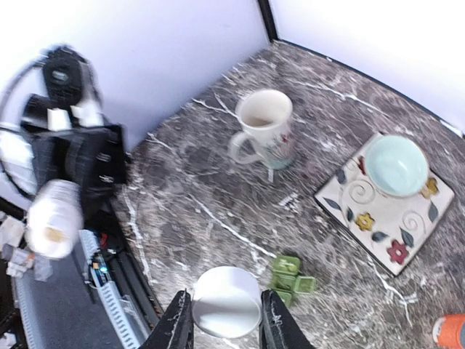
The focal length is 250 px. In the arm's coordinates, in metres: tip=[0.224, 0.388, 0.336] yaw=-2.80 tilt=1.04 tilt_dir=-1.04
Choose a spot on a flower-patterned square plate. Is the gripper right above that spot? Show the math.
Flower-patterned square plate: pixel (391, 227)
Where the gripper would land: (226, 301)
Offset right in the image ≈ 0.193 m
Offset up in the image ≈ 0.107 m
Image right, in the arm's axes = (cos(yaw), sin(yaw)) = (cos(-2.80), sin(-2.80)) = (-0.942, -0.335)
Image up, in the arm's axes = (-sin(yaw), cos(yaw)) = (0.335, -0.942)
Move = offset right × image right + offset up × image up = 0.193 × (-0.942, -0.335) + 0.107 × (0.335, -0.942) = (-0.146, -0.165) m
Goal = tip + move = (0.224, 0.388) + (-0.146, -0.165) = (0.078, 0.223) m
Length of the move = √((-0.146)² + (-0.165)²) = 0.220 m
Lined up (within 0.02 m)? 0.220 ≥ 0.02, so no
